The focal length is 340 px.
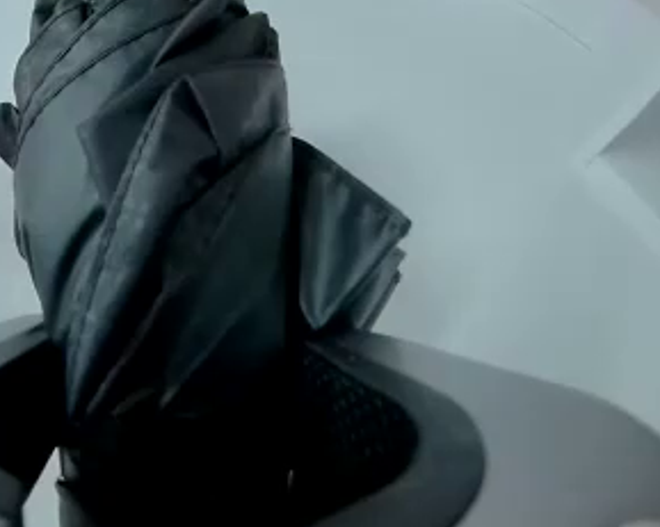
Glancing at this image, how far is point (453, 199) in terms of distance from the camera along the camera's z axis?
0.782 ft

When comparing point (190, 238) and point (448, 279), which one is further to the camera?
point (448, 279)

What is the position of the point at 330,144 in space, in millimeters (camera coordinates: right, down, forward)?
(3, -75, 221)

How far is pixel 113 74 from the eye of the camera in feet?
0.198

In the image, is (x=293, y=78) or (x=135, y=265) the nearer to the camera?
(x=135, y=265)

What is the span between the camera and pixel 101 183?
6.1 centimetres

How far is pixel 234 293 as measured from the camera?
7.9 cm

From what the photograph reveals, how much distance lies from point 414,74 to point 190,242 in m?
0.270

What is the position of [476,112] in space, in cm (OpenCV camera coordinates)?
(12.4, -11.1, 27.6)

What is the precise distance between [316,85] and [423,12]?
18.2 centimetres

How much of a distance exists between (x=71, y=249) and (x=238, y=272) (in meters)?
0.039

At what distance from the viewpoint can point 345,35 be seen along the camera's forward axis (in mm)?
266

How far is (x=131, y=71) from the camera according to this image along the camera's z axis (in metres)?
0.062

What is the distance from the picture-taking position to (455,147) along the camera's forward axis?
25.5 cm

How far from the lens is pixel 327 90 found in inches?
9.36

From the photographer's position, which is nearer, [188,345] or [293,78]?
[188,345]

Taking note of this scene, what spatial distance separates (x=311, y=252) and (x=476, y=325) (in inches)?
6.25

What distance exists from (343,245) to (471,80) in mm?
276

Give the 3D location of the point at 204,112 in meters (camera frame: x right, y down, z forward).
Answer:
(-0.026, -0.032, 0.066)

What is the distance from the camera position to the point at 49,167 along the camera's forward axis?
0.060 metres

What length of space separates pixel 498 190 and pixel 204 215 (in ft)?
0.787

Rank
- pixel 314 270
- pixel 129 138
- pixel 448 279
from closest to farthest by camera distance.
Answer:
pixel 129 138 < pixel 314 270 < pixel 448 279

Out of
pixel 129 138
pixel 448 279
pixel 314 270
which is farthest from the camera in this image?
pixel 448 279
